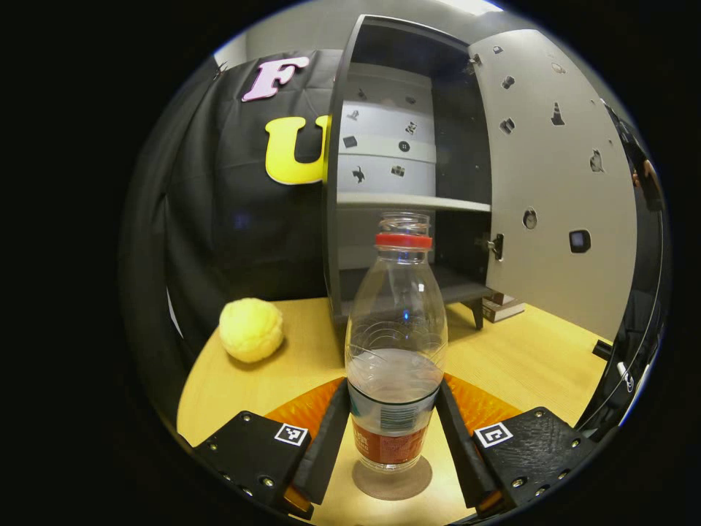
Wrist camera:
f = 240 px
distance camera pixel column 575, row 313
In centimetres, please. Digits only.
22.9

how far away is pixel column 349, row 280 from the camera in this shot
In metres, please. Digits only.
0.560

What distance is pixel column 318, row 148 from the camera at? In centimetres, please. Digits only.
72.4

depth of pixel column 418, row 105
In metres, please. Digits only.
0.586

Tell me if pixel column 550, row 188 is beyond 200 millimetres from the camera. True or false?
true

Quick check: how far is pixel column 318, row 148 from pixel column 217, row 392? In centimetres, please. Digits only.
83.1

